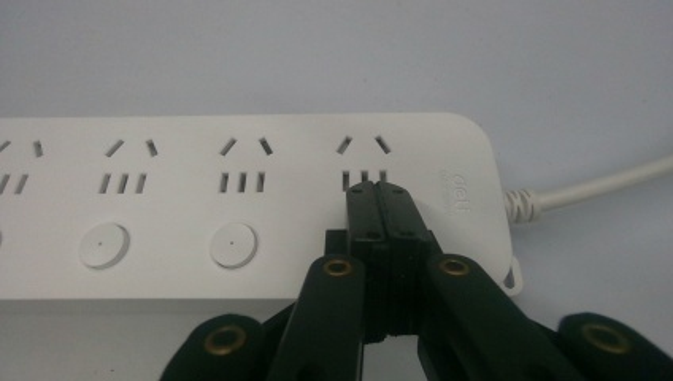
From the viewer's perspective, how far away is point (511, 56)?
18.3cm

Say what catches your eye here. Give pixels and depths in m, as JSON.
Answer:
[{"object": "power strip", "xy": [238, 207], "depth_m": 0.116}]

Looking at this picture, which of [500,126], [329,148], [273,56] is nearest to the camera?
[329,148]

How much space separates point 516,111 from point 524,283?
0.274ft

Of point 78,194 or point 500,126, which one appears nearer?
point 78,194

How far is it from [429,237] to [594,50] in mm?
183

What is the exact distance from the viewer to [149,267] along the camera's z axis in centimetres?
10.8

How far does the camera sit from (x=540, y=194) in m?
0.127

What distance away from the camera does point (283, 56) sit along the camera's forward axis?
18.6 centimetres

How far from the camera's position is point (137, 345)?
127mm

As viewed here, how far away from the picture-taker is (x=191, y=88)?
0.584 ft

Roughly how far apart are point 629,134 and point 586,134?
20 millimetres

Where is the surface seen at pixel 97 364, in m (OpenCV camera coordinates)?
(-0.087, 0.064, 0.125)

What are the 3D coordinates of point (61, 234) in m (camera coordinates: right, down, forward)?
(-0.091, 0.015, 0.113)

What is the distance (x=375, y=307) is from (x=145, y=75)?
176mm

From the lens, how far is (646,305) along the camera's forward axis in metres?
0.129

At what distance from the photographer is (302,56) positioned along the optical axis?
0.186 meters
